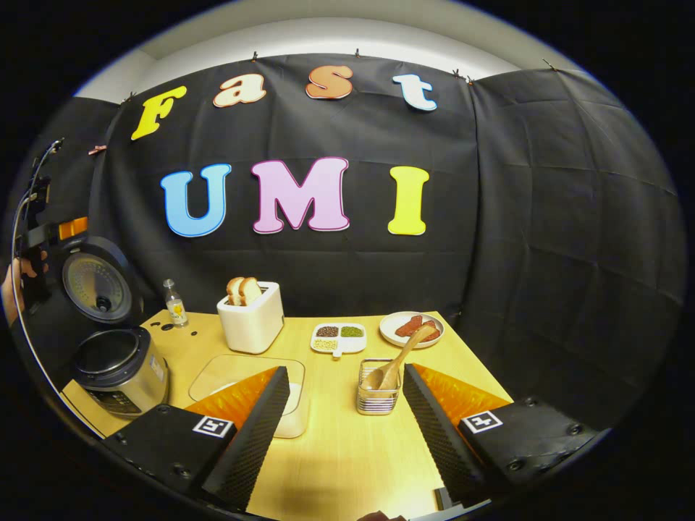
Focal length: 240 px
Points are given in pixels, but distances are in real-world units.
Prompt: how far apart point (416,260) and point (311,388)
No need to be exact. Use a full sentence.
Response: The straight-line distance between point (416,260) and point (311,388) is 71 cm.

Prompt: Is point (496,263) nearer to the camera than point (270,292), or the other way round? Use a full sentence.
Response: In the comparison between point (270,292) and point (496,263), the closer to the camera is point (270,292).

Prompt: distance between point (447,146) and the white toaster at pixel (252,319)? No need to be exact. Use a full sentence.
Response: The distance from point (447,146) to the white toaster at pixel (252,319) is 111 cm.

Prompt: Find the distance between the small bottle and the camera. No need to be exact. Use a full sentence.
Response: The image puts the small bottle at a depth of 60 cm.

